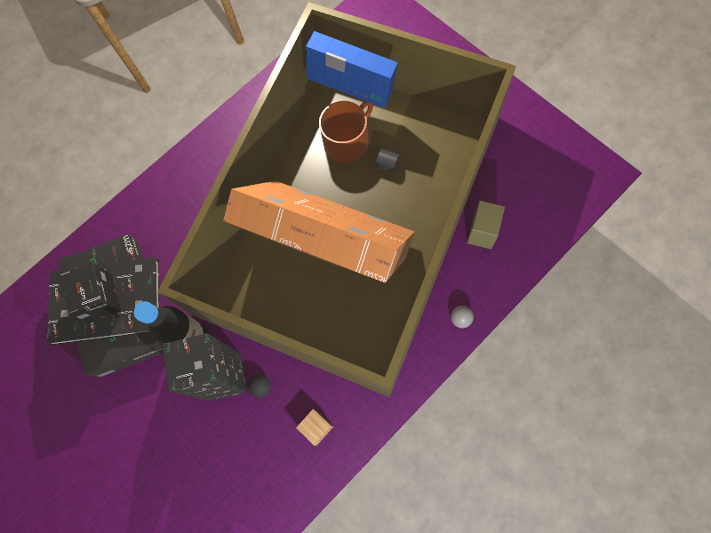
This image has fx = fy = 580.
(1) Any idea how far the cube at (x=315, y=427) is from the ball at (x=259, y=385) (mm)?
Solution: 122
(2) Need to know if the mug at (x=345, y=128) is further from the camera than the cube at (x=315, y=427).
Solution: Yes
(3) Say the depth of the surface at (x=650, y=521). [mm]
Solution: 1601
